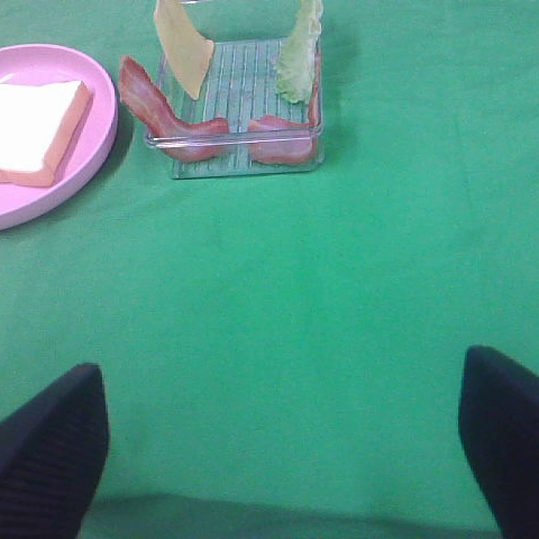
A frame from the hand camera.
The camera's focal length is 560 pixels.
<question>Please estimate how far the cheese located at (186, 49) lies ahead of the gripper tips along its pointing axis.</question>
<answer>42.5 cm</answer>
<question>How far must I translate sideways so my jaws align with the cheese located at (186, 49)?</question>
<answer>Left 6.6 cm</answer>
